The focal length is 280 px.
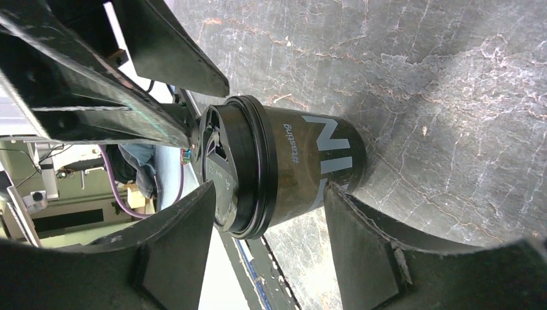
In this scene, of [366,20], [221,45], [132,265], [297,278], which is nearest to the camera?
[132,265]

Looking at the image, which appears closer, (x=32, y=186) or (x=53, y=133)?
(x=53, y=133)

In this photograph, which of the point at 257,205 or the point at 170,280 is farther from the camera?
the point at 257,205

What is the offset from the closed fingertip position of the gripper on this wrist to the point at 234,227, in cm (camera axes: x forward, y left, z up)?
(0.7, 2.0, -2.3)

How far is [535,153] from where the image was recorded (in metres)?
0.127

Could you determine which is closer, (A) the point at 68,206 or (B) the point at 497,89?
(B) the point at 497,89

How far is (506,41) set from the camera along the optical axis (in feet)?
0.437

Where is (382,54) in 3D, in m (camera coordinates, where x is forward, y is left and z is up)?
(0.190, -0.075, 0.069)

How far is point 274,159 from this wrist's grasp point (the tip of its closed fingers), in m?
0.015

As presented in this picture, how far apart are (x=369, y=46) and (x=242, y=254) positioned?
321 mm

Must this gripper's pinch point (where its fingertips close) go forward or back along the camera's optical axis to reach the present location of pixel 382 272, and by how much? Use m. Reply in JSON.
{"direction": "back", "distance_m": 0.079}

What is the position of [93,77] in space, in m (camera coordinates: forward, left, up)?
(0.133, 0.086, 0.038)

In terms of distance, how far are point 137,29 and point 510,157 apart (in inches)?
8.77

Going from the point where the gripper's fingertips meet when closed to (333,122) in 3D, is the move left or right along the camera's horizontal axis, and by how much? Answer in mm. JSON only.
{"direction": "right", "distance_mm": 44}

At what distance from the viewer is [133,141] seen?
0.531 feet

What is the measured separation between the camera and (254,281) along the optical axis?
372 millimetres

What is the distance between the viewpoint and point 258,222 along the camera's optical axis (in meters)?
0.152

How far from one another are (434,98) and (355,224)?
11.3 centimetres

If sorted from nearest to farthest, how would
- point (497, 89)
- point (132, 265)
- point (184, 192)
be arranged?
point (132, 265) < point (497, 89) < point (184, 192)

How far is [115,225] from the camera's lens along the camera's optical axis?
5453 mm

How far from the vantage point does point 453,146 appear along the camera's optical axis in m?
0.156

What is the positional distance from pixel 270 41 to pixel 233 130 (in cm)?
19.3

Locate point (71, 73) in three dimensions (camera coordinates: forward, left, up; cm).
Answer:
(14.1, 10.2, 4.2)

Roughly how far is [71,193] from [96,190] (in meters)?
0.365

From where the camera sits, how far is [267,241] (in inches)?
13.52

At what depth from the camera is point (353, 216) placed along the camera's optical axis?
96mm

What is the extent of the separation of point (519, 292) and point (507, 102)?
13.6cm
